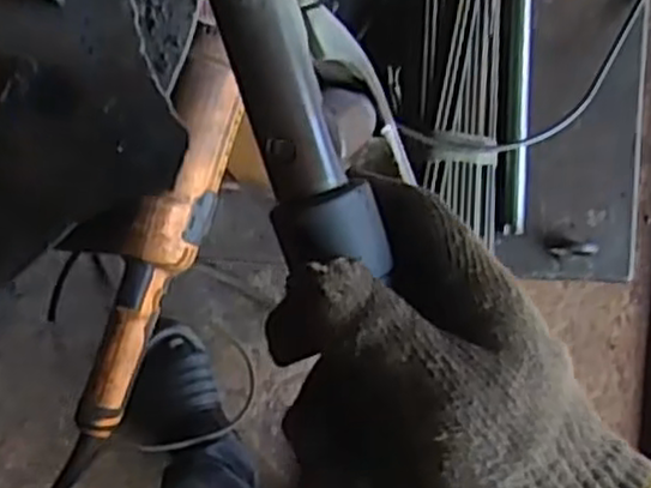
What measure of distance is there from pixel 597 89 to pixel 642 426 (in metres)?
0.704

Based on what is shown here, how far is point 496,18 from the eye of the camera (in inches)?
26.56

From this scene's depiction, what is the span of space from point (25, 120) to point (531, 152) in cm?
43.2

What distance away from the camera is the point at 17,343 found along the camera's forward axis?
1.195m

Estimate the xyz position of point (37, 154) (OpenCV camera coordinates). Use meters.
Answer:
(-0.116, -0.036, 0.364)

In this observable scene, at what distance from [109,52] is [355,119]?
12.2cm

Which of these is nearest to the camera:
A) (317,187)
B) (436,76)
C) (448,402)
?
(448,402)

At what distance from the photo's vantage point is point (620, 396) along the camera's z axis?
3.972ft

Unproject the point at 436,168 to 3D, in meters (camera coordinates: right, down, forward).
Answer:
(0.085, -0.057, 0.650)

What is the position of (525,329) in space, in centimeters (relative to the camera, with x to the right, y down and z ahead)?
(6.5, 2.7, 27.2)

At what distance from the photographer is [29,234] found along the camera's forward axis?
0.365 meters

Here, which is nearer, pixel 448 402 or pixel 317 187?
pixel 448 402

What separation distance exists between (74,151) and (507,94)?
400 mm

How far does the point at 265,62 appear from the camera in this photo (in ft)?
0.898

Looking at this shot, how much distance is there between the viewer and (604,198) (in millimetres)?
686

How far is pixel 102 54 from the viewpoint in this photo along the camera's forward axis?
0.367 metres

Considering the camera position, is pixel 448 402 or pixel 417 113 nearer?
pixel 448 402

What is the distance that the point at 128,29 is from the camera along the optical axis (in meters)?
0.370

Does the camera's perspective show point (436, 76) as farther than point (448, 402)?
Yes

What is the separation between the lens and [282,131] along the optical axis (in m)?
0.280

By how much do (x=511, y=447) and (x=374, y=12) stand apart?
501 millimetres

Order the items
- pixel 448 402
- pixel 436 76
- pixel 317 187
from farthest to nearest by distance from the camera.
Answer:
pixel 436 76 > pixel 317 187 > pixel 448 402

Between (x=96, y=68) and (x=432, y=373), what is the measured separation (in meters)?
0.200
